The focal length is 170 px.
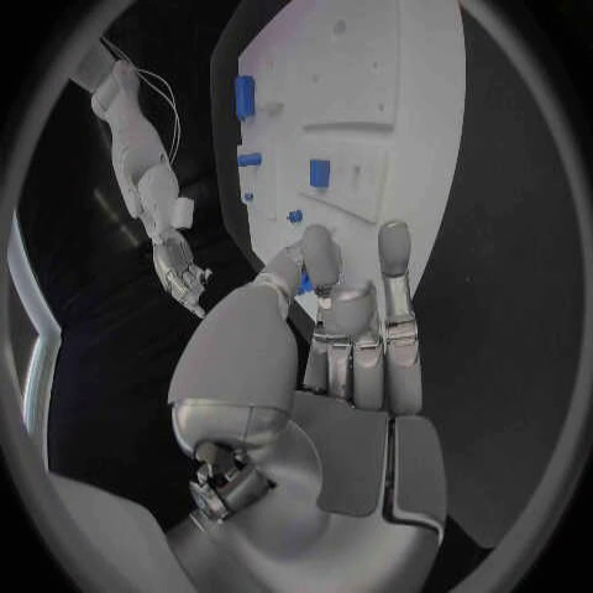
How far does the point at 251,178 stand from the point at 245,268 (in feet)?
3.162

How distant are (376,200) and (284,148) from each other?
14.2cm

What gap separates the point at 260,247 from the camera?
38.1 centimetres

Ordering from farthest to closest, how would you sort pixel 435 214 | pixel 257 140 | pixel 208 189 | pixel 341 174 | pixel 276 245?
pixel 208 189 → pixel 276 245 → pixel 257 140 → pixel 341 174 → pixel 435 214

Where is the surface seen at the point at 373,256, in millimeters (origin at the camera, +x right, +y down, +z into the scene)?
(70, -31, 149)

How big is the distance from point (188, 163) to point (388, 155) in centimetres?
122.8

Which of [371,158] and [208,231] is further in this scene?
[208,231]

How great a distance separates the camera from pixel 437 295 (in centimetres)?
11.1

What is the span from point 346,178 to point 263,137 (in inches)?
6.73

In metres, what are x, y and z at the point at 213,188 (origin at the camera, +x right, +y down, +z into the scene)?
(-0.626, -0.626, 1.025)

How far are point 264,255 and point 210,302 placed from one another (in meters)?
0.746

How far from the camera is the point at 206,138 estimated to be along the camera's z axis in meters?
0.798

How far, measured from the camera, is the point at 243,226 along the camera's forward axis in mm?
448

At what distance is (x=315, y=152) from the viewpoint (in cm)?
15.4

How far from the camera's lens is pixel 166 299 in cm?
90.2

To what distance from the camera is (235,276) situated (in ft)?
3.702

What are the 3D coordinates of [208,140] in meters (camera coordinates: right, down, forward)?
(-0.588, -0.805, 0.805)

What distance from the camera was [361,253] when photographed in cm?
16.0

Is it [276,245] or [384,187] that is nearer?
[384,187]

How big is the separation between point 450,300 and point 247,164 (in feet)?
0.936

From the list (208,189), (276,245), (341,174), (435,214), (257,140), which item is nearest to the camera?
(435,214)

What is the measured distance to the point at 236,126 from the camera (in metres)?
0.296

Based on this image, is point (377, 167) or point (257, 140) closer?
point (377, 167)
